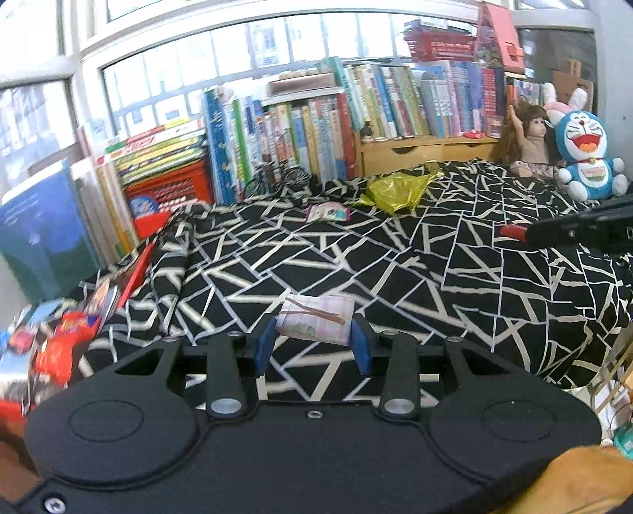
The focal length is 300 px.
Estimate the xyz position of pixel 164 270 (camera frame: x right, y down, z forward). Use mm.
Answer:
(-237, 33, 424)

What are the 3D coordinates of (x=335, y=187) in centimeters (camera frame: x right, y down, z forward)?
(4.7, -13.7, 63.8)

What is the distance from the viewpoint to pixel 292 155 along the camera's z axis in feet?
2.346

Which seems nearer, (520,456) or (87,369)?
(520,456)

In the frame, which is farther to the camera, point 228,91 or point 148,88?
point 148,88

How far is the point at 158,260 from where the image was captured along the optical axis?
1.464ft

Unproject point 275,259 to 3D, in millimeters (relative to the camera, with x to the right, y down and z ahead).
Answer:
(-62, 15, 480)

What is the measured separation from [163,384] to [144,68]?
1044 millimetres

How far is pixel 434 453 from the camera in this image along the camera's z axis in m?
0.044

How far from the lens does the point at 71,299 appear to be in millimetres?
321

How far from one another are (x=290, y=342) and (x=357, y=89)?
649mm

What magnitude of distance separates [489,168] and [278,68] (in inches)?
28.15

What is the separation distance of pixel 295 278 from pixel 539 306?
35.0 centimetres

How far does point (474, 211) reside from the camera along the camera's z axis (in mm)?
532

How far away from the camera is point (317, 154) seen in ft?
2.408

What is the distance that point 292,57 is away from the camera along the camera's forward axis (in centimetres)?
81.1

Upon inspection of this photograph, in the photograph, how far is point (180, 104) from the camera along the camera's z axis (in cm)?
81.6

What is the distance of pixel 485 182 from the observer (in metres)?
0.657

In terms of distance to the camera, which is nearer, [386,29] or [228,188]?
[228,188]

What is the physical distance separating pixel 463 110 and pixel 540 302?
64.8 cm

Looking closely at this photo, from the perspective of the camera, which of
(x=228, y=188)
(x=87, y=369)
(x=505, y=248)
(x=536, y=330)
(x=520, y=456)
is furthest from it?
(x=228, y=188)

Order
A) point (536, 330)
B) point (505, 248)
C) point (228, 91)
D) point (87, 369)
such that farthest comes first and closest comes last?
point (228, 91)
point (505, 248)
point (536, 330)
point (87, 369)

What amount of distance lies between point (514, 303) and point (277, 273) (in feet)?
1.126
